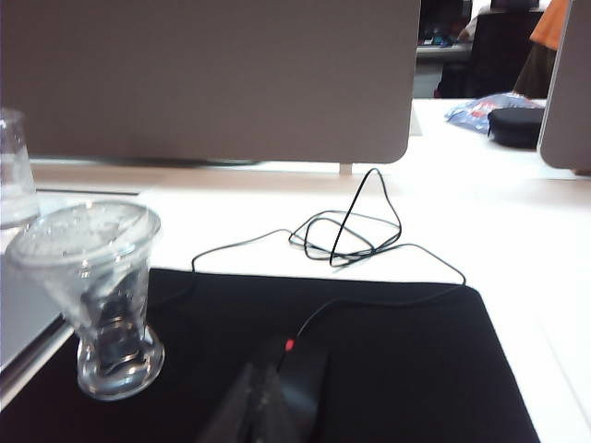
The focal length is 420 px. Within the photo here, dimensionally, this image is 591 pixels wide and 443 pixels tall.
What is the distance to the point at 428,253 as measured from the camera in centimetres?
48.7

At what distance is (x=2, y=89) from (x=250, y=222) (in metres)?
0.585

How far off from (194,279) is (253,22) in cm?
42.2

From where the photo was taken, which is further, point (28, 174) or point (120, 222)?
point (28, 174)

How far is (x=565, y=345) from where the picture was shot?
1.133 ft

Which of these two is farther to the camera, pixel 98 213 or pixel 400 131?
pixel 400 131

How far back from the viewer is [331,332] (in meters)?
0.361

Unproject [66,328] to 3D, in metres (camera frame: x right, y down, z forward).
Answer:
(-0.207, 0.096, 0.374)

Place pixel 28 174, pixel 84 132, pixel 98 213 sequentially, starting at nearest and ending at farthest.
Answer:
pixel 98 213 → pixel 28 174 → pixel 84 132

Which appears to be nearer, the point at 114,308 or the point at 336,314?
the point at 114,308

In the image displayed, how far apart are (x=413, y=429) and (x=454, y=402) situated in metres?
0.040

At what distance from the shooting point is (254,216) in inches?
23.28

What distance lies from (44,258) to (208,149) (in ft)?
1.756

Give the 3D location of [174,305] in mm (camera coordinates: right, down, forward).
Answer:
(-120, 82, 401)

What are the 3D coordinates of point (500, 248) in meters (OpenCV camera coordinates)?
(0.232, 0.033, 0.491)

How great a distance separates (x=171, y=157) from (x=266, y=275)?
426 millimetres

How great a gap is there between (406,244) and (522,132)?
1.622ft

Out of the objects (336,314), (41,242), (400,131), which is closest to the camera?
(41,242)

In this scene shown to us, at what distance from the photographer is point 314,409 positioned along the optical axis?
0.266 meters

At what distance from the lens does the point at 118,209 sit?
0.965 ft

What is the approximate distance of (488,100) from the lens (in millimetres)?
1057

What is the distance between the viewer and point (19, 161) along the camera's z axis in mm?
552

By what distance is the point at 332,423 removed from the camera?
281 mm
